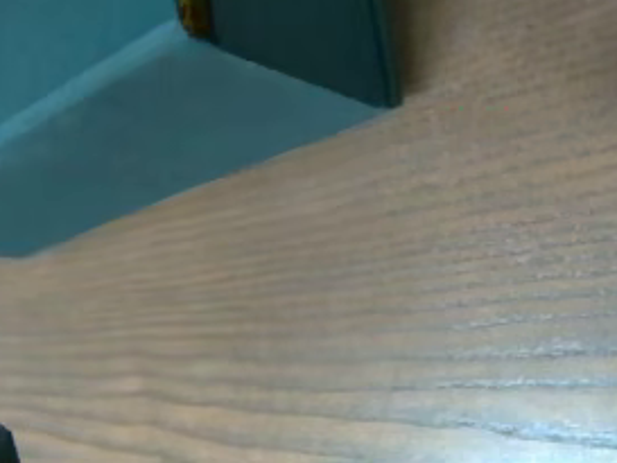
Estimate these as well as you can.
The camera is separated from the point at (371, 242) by 9.2 in.
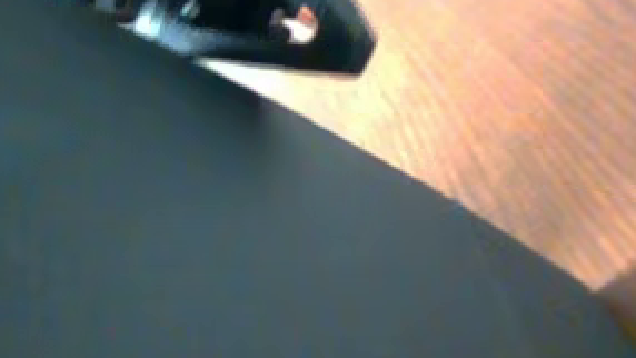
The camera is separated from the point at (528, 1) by 19.3 in.
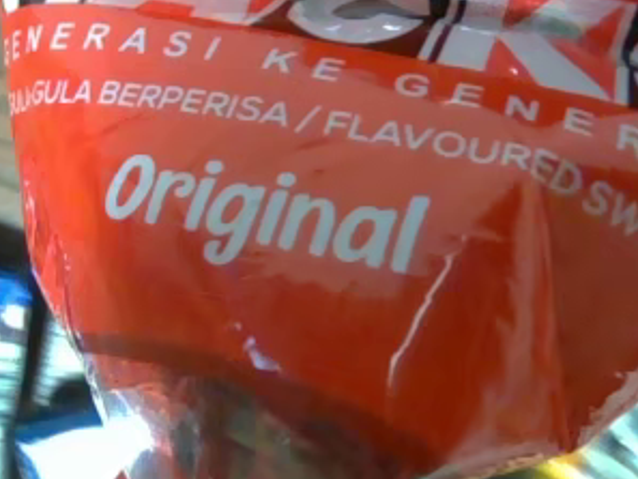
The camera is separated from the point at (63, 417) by 8.1 in.
